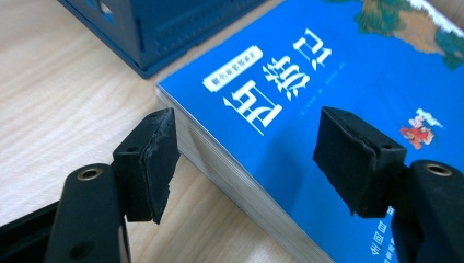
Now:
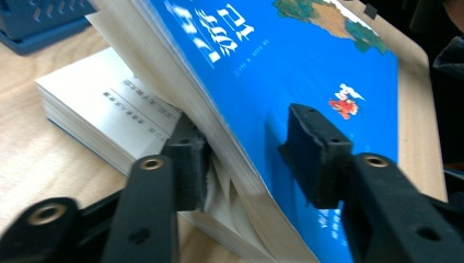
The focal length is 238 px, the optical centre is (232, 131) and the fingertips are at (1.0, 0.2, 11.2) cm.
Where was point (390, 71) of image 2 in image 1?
out of view
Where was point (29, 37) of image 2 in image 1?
[151, 66]
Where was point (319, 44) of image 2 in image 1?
[399, 64]
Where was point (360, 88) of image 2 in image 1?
[440, 114]
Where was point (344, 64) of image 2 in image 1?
[426, 85]
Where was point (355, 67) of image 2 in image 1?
[440, 88]
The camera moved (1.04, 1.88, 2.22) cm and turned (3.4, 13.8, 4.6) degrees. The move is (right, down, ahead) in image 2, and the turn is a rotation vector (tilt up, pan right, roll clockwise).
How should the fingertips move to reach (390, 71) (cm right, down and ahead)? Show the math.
In image 1: out of view, so can't triangulate
Depth ≈ 21.6 cm
Right of the camera ≈ 14.5 cm
Down from the camera ≈ -5.5 cm
From the fingertips = (right, down, depth) - fingertips = (14.5, -5.5, 21.6) - (1.0, 0.2, 11.2) = (13.5, -5.7, 10.4) cm
Is that point where the fingertips would close? no
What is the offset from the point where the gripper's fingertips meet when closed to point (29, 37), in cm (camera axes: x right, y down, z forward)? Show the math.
In image 1: (151, 66)
Lens distortion: small
Without the rotation = (151, 66) rotated by (-3.4, -13.8, -4.6) degrees = (76, 84)
Disparity in x = 76 - 29 = 47 px
Pixels from centre = 76 - 232 = -156 px
Depth = (focal length * move right - pixels from centre * move ahead) / disparity = (238 * 1.04 - (-156) * 2.22) / 47 = (247.52 - (-346.32)) / 47 = 593.84 / 47 = 12.6 cm
Right of the camera ≈ -10.9 cm
Down from the camera ≈ -5.0 cm
From the fingertips = (right, down, depth) - fingertips = (-10.9, -5.0, 12.6) - (1.0, 0.2, 11.2) = (-11.9, -5.2, 1.4) cm
Is that point where the fingertips would close? no
